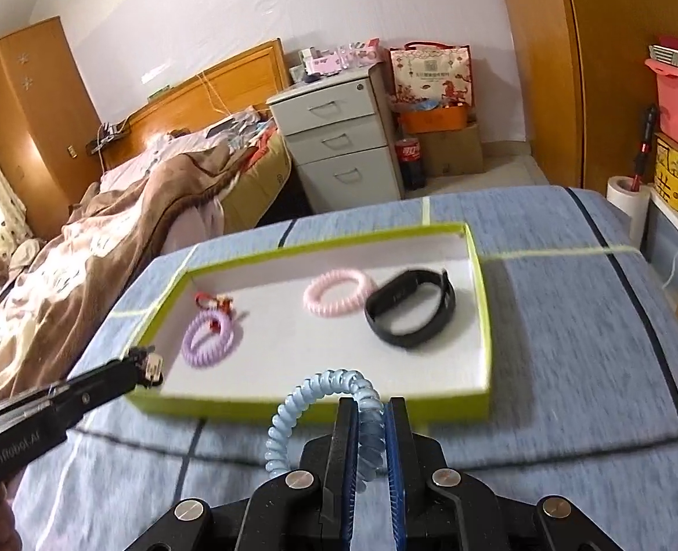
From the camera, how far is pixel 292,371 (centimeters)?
About 23.7cm.
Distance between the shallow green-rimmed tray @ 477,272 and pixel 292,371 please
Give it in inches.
About 5.5in.
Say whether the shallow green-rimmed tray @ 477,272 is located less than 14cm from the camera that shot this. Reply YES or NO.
NO.
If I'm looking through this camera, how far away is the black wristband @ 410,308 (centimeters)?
About 24.9cm.
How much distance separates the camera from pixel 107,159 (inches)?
About 78.1in.
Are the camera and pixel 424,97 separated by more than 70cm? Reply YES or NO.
YES.
